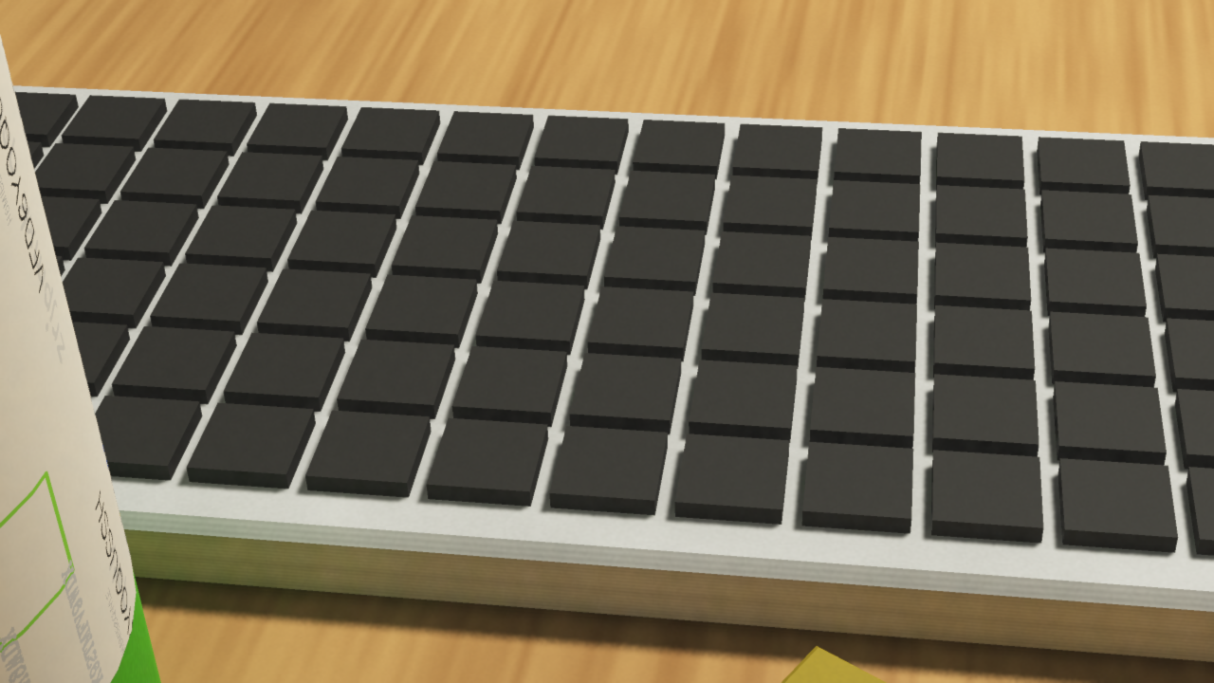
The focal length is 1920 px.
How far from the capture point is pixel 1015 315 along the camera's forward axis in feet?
1.052

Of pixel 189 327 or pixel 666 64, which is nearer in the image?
pixel 189 327

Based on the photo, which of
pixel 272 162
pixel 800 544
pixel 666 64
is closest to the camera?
pixel 800 544

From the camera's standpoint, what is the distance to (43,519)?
0.684ft

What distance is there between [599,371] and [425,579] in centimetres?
4.6

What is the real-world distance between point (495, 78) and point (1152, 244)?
15.5 centimetres

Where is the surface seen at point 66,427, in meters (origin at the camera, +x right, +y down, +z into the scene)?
(-0.060, 0.010, 0.213)

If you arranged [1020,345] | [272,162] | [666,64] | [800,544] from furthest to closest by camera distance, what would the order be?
[666,64]
[272,162]
[1020,345]
[800,544]

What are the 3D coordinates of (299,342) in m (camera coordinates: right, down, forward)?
(-0.052, 0.000, 0.321)

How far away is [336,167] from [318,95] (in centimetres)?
6.2

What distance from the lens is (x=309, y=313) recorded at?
32.8 cm

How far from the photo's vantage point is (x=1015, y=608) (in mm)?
276

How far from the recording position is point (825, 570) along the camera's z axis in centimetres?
27.9

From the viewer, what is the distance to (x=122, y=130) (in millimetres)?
380

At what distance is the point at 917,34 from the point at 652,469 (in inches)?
7.11

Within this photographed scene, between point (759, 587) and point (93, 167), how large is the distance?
165 millimetres

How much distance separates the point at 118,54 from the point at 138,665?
0.769ft

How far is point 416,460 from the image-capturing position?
0.297 m

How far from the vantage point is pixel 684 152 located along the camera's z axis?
366mm

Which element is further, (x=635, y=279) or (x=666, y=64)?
(x=666, y=64)

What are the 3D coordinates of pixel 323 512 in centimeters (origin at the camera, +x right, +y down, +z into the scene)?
(-4.3, 2.6, 29.1)

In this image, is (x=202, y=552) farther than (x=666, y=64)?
No

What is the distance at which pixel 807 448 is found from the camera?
0.300m
